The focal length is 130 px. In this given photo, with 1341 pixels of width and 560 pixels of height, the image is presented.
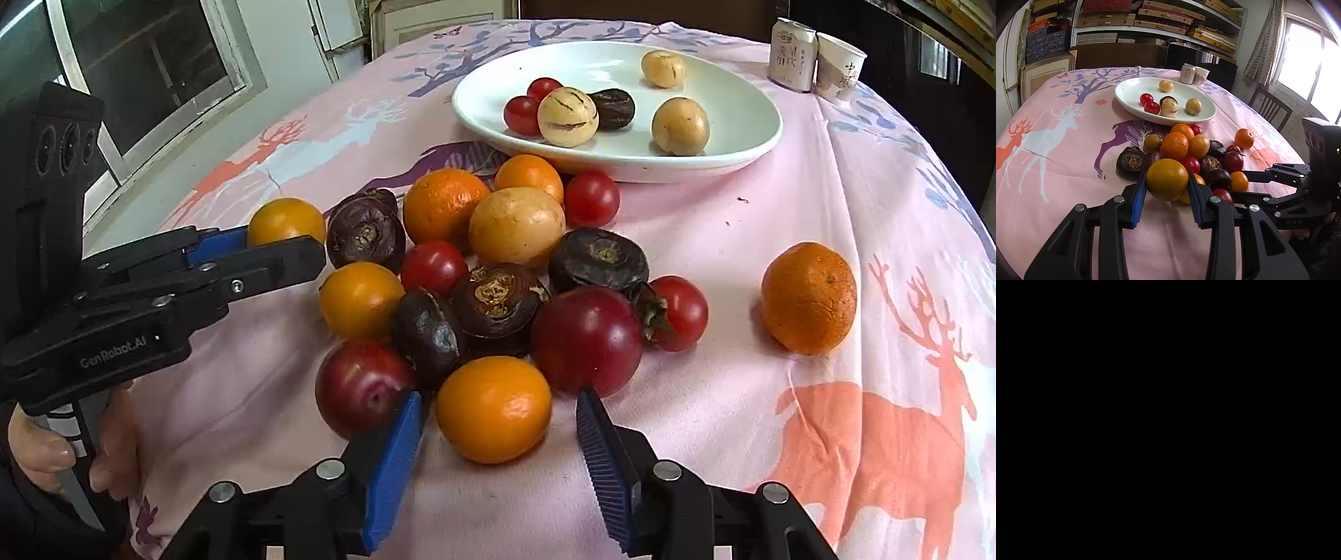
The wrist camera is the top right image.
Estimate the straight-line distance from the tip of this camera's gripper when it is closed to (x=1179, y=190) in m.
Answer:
0.030

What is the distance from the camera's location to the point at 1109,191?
141 millimetres

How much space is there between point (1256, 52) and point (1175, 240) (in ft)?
6.182

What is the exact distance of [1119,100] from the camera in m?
0.240

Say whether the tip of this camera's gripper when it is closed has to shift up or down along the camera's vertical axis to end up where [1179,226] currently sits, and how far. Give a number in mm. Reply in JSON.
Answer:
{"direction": "down", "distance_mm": 58}

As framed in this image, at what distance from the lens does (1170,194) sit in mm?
101

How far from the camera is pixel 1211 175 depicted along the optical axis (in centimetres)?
15.0

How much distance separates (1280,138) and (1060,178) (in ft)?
1.973

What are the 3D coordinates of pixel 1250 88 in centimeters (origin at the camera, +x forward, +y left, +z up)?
(134.9, -108.1, 68.6)

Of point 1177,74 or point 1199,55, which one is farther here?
point 1199,55

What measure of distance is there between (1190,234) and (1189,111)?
25.7cm

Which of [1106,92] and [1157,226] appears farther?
[1106,92]

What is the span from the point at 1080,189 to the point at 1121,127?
5.49 inches

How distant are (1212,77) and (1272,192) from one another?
1.505m

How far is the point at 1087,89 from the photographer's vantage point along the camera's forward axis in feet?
1.112

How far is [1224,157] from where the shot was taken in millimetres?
197

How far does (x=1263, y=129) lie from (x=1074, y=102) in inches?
23.22

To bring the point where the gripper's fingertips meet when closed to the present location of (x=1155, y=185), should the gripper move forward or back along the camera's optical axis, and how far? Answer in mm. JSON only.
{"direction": "back", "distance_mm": 31}

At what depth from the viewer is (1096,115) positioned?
0.245m

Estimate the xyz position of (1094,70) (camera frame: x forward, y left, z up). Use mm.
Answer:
(495, 342, 339)

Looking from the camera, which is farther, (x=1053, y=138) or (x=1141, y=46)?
(x=1141, y=46)

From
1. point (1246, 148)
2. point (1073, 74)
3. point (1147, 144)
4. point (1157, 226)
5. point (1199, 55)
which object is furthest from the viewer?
point (1199, 55)

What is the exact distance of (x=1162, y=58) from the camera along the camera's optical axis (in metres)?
1.139

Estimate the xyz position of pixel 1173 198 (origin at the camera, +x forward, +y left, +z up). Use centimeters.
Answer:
(10.6, -0.6, -4.9)

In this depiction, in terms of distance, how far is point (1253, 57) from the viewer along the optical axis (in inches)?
44.23

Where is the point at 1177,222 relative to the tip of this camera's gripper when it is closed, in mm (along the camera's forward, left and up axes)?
(-3, -12, -55)

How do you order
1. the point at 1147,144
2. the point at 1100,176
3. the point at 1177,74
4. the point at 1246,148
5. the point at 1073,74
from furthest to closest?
the point at 1177,74 → the point at 1073,74 → the point at 1246,148 → the point at 1147,144 → the point at 1100,176
